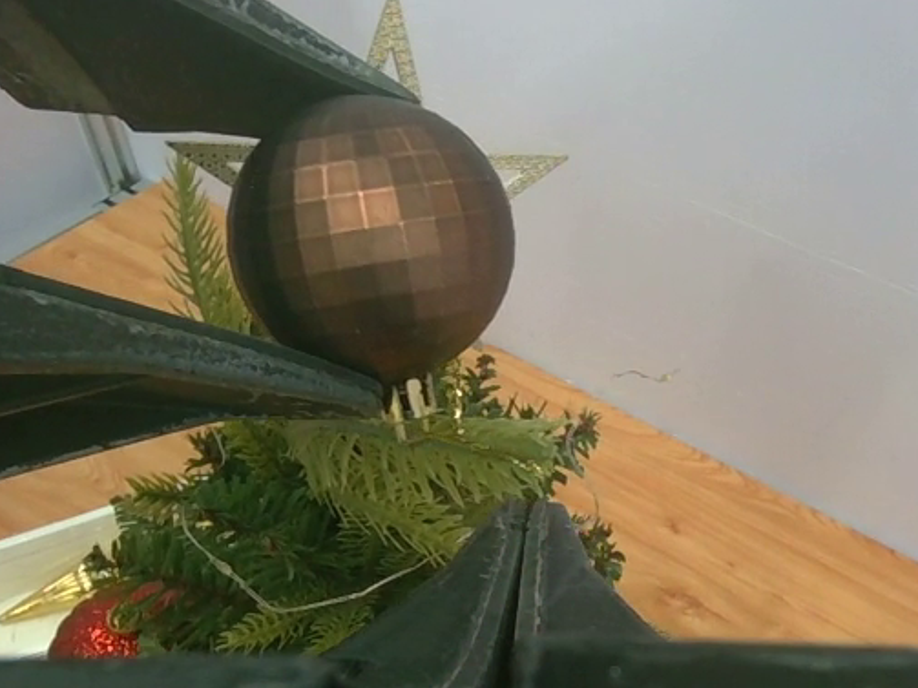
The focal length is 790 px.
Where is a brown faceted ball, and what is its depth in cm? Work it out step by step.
Position in the image: (369, 212)
Edge pixels: (236, 182), (506, 283)
Apparent size = √((506 - 236)² + (283 - 182)²) = 288 px
Real size ≈ 4.5 cm
Distance = focal length × real size / apparent size = 790 × 4.5 / 288 = 12.3 cm
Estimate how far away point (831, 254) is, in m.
0.536
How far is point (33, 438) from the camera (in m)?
0.130
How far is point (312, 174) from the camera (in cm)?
11.7
